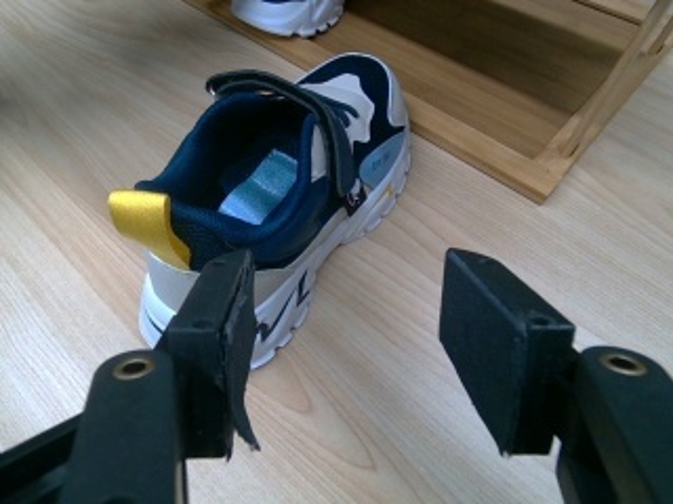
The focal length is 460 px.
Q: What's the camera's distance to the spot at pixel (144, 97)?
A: 0.342 metres
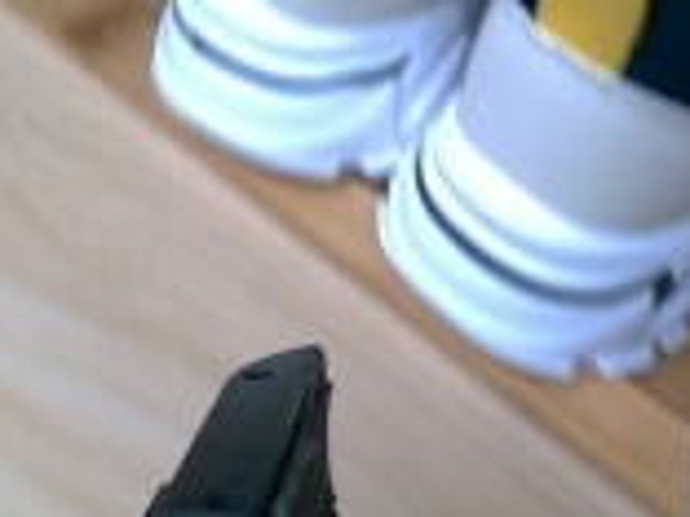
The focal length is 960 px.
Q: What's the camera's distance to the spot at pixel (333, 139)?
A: 0.246 metres
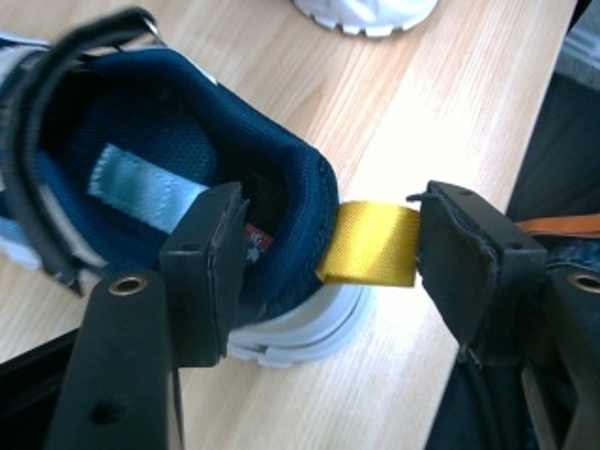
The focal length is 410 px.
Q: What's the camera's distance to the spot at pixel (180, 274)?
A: 0.077 metres
